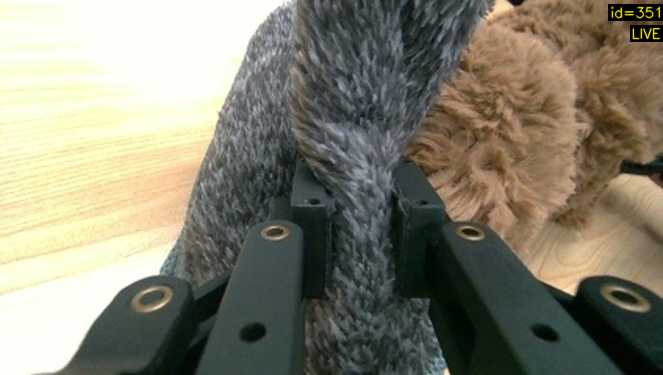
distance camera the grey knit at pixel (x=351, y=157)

Around 8.8cm

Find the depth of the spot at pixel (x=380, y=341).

Around 8.5cm

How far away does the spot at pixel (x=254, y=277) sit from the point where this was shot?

Around 6.2cm

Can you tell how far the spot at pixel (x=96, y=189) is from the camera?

Around 16.2cm

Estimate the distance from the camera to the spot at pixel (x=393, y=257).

Around 8.8cm

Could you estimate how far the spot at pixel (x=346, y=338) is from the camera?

Around 8.5cm

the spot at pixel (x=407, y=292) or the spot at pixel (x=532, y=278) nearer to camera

The spot at pixel (x=532, y=278)

